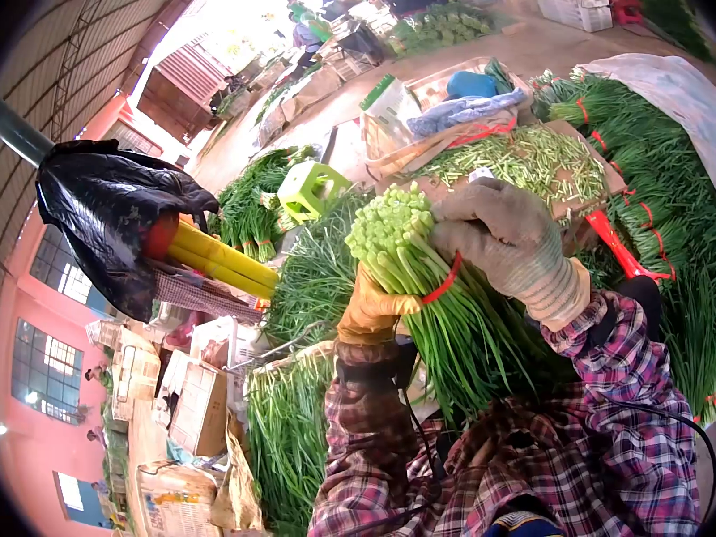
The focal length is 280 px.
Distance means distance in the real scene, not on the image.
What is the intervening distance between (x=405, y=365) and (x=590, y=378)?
232 millimetres

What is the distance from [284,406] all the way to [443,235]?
2.302 feet

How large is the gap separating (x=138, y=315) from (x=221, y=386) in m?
0.418

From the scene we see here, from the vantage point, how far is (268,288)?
115.7 cm

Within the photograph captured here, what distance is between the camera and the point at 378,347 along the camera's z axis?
294 millimetres

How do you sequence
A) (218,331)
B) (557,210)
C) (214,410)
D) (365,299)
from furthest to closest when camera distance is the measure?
1. (218,331)
2. (214,410)
3. (557,210)
4. (365,299)

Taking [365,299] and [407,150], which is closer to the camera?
[365,299]

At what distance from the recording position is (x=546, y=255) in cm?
14.8

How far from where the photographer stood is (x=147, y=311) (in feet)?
2.430

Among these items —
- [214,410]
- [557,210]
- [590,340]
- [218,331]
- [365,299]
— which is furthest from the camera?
[218,331]

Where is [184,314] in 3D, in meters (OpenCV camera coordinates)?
(-1.462, 0.384, 1.964)

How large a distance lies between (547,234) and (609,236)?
0.551 meters

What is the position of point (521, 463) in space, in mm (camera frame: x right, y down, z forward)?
(197, 239, 228)

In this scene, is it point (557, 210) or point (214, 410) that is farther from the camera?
point (214, 410)

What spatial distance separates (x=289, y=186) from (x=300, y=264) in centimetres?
54.6

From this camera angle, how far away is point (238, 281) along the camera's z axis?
108.4cm

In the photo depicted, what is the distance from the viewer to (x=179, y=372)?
3.052 ft

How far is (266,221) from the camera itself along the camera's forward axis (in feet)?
5.564

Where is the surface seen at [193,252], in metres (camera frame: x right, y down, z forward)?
(-0.644, -0.062, 0.941)

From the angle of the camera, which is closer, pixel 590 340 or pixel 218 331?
pixel 590 340

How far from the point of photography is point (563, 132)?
57.9 cm

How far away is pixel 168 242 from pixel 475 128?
3.473ft

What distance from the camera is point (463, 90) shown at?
0.888 meters
